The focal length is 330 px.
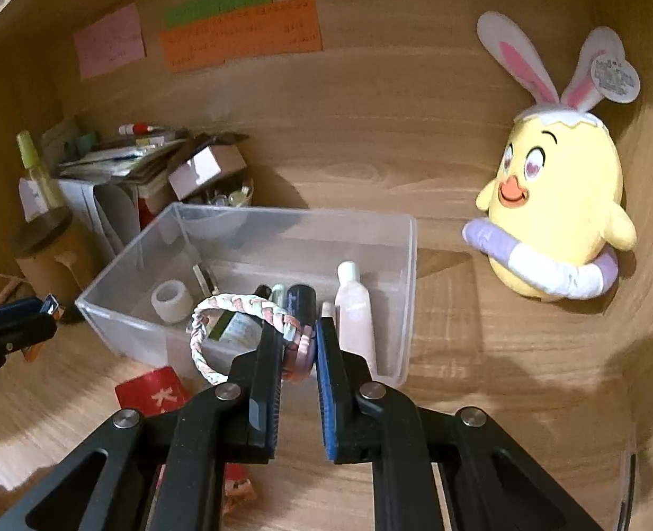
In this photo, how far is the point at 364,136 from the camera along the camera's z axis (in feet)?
1.167

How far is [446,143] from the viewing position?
1.110ft

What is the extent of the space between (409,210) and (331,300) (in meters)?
0.170

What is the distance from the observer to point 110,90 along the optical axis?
14.08 inches

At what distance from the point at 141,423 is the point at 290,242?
26.6 centimetres

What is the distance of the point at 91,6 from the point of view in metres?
0.256

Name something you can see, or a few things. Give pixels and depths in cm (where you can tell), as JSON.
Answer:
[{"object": "braided pink-and-white ring", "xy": [242, 315]}, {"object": "yellow chick plush toy", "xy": [560, 193], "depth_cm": 20.3}]

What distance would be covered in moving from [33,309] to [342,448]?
0.220m

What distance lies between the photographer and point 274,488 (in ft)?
0.586

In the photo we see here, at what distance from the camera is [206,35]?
30.0 centimetres

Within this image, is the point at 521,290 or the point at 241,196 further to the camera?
the point at 241,196

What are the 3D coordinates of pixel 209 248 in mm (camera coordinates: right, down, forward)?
(-133, -19, 356)

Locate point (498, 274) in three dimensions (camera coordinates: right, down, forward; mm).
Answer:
(165, 11, 284)

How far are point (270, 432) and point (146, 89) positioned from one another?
1.526 feet

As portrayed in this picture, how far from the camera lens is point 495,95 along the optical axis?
0.287 m

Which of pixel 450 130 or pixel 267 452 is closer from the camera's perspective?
pixel 267 452

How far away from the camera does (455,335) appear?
0.266 m

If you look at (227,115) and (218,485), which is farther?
(227,115)
